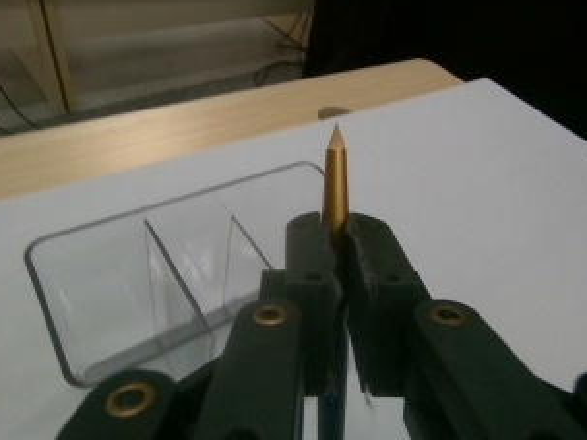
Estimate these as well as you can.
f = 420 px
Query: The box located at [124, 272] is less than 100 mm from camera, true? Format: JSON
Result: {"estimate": false}
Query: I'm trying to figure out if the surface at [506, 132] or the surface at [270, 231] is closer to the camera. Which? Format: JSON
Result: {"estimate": "surface at [270, 231]"}
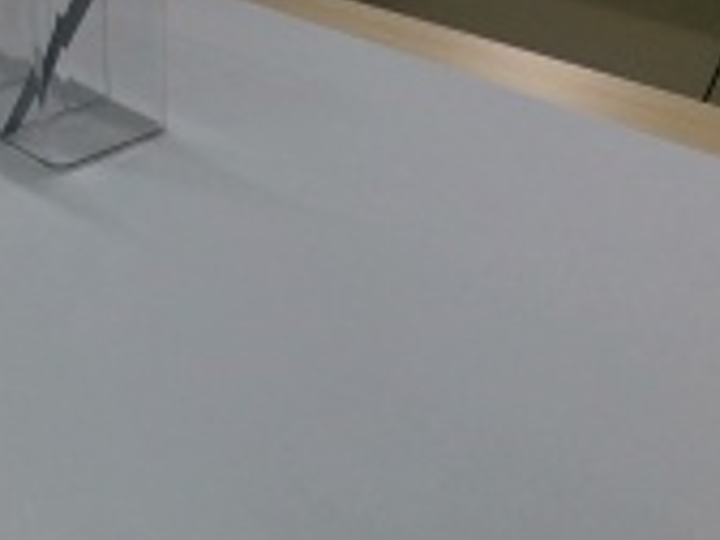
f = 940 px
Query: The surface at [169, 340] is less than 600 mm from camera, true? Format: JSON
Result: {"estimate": true}
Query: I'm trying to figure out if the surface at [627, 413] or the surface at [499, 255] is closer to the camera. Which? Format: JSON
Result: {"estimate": "surface at [627, 413]"}
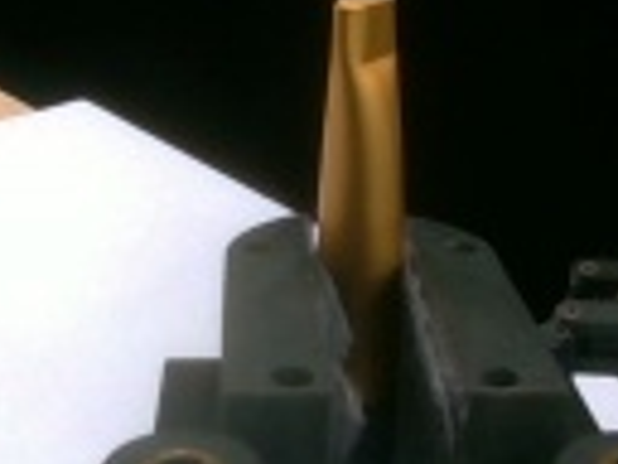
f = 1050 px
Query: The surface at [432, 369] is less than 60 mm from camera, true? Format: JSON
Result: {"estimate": false}
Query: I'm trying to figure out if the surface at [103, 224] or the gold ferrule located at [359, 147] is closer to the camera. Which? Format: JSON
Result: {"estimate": "gold ferrule located at [359, 147]"}
